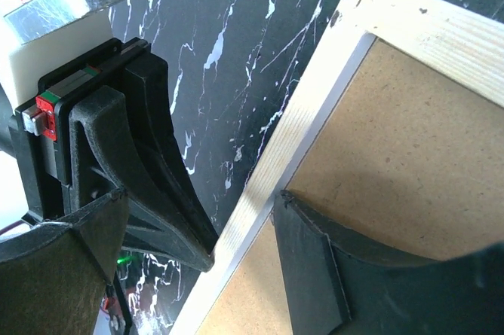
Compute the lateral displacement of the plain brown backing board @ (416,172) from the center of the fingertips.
right by 7.3 centimeters
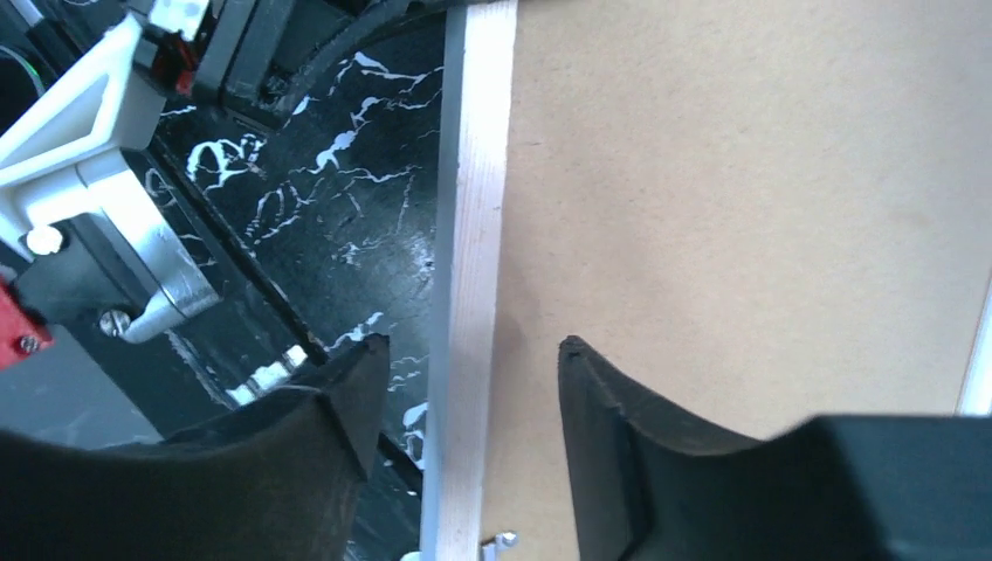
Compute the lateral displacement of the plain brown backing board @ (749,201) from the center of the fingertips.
right by 10.6 centimeters
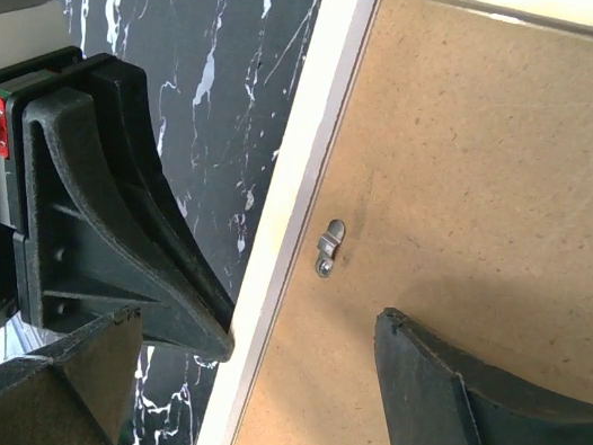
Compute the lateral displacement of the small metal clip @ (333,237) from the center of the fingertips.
right by 2.7 centimeters
